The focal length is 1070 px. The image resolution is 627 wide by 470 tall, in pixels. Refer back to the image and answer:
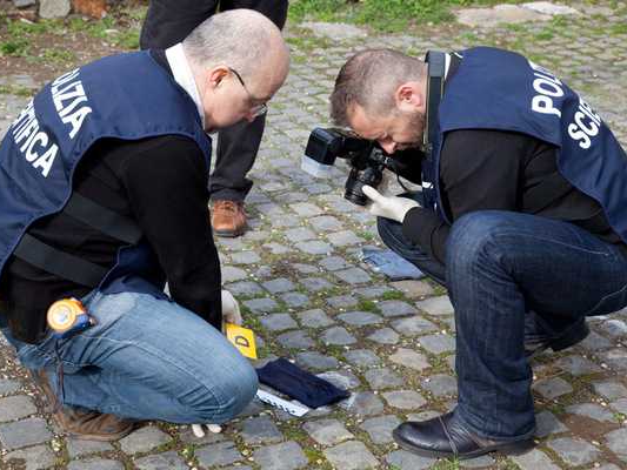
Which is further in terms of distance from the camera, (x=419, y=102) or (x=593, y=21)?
(x=593, y=21)

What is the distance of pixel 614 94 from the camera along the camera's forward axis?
690 centimetres

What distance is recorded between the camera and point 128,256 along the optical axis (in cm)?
304

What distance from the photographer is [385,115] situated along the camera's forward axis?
10.4 feet

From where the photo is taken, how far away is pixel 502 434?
125 inches

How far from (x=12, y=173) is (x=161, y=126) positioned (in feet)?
1.62

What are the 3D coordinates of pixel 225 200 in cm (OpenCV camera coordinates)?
(-40, -16, 481)

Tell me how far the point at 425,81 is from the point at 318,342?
1.18 meters

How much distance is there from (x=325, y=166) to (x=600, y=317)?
4.29 ft

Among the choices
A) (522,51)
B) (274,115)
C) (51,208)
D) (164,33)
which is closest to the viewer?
(51,208)

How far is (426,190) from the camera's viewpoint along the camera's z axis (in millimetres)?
3465

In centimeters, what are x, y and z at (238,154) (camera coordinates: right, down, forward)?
(-34, -37, 485)

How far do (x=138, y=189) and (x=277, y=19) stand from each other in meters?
2.18

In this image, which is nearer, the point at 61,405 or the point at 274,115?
the point at 61,405

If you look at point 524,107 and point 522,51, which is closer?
point 524,107

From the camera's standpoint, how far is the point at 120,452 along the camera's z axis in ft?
10.5

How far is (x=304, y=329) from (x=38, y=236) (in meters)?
1.33

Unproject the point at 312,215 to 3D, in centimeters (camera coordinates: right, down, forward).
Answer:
(-1, -9, 507)

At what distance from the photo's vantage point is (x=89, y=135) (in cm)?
282

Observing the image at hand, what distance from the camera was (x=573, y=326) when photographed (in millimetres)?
3543

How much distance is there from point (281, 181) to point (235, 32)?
251 cm

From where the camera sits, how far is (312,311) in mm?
4145

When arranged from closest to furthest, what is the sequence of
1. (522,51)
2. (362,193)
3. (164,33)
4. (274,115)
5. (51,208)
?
(51,208) → (362,193) → (164,33) → (274,115) → (522,51)
